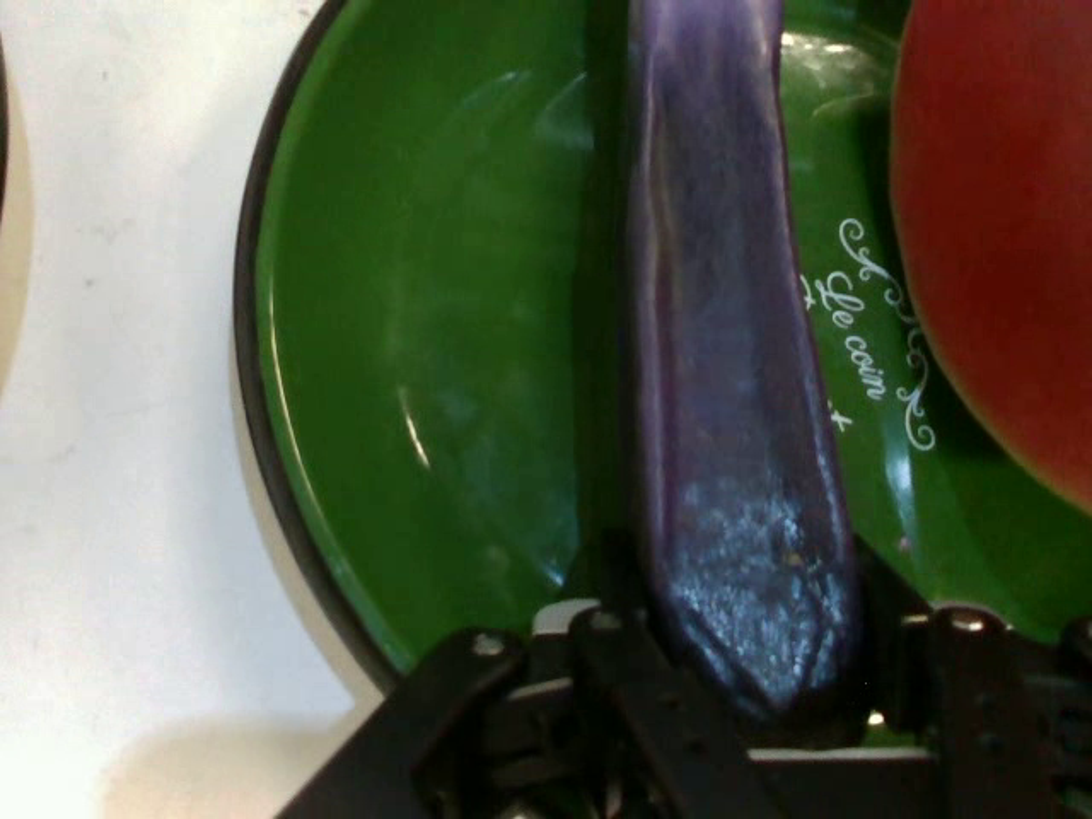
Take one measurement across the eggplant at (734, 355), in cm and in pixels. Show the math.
True size ≈ 3.0 cm
Endpoints: (635, 369), (812, 345)
Size in the image = √((812 − 635)² + (369 − 345)²) = 179 px
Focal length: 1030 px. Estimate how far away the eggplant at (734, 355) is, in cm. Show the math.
Distance from the camera = focal length × true size ÷ size in the image = 1030 × 3.0 ÷ 179 = 17.3 cm
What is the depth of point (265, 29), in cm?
23.4
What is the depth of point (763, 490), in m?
0.162
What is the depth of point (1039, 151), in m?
0.180
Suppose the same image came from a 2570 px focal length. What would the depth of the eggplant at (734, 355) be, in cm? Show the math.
Distance from the camera = focal length × true size ÷ size in the image = 2570 × 3.0 ÷ 179 = 43.1 cm
